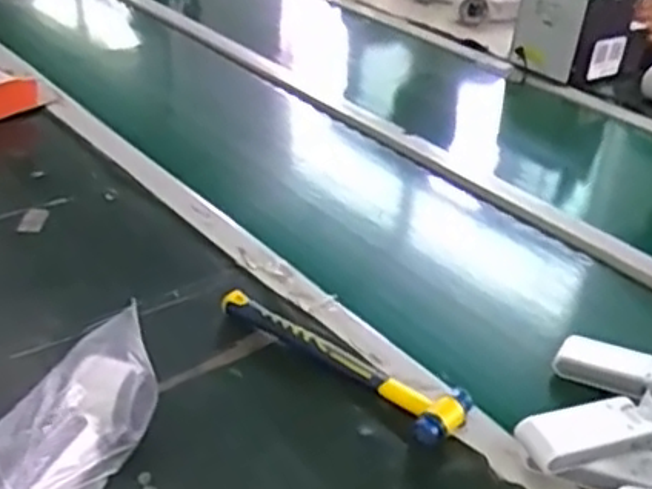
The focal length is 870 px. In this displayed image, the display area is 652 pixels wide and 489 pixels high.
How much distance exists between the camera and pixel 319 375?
0.740m

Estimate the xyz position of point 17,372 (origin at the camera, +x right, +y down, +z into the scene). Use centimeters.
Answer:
(-26.3, 10.9, 72.6)

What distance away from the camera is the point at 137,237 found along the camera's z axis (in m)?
0.919

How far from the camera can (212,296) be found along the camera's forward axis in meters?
0.835

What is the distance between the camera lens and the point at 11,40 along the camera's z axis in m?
1.506

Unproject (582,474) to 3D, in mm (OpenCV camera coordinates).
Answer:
(189, 170, 654)

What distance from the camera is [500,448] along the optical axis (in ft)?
2.286

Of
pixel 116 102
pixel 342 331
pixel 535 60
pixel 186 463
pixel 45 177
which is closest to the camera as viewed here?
pixel 186 463

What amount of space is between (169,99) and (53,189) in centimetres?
66.4

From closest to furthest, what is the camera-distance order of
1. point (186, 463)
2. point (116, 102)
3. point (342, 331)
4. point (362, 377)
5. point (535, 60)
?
1. point (186, 463)
2. point (362, 377)
3. point (342, 331)
4. point (535, 60)
5. point (116, 102)

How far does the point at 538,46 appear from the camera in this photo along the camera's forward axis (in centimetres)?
137.9

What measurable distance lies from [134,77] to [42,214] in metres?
0.735

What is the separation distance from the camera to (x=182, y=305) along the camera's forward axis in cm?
82.7

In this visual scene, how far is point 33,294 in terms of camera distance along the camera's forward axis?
2.745 feet

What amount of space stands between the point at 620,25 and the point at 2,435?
114.7 cm

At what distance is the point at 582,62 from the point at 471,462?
87.7cm

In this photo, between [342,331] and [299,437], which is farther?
[342,331]

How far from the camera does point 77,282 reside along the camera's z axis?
85.3 centimetres

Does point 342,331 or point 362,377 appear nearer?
point 362,377

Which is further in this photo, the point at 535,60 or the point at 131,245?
the point at 535,60

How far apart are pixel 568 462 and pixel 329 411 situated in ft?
0.614

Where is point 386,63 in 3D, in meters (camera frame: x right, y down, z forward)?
(0.151, -0.454, 2.193)

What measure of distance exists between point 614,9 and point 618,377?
30.70 inches
